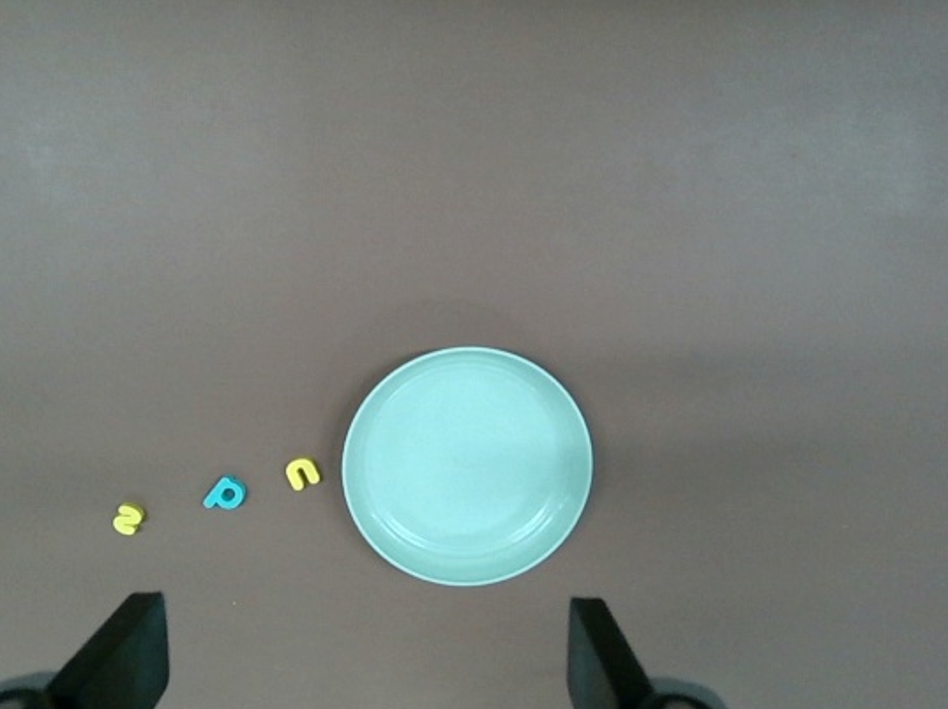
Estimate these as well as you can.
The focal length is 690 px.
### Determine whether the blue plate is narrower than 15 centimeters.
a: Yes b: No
b

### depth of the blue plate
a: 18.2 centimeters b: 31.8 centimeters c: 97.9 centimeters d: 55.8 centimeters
d

